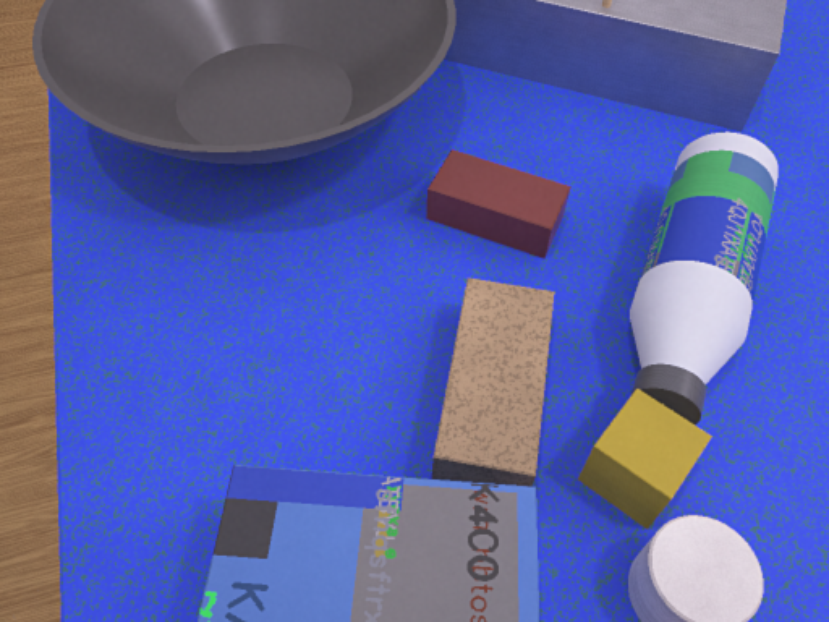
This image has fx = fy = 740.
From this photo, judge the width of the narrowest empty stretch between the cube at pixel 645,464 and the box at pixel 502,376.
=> 0.021 meters.
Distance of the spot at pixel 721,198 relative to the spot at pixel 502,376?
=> 0.141 meters.
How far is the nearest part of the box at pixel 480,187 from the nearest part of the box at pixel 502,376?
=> 0.042 meters.
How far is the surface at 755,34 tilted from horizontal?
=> 0 deg.
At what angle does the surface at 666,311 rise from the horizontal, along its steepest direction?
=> 41 deg.
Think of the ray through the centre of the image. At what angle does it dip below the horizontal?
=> 54 deg.
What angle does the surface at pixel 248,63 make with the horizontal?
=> 0 deg.
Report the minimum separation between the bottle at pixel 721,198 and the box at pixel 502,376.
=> 0.037 meters.
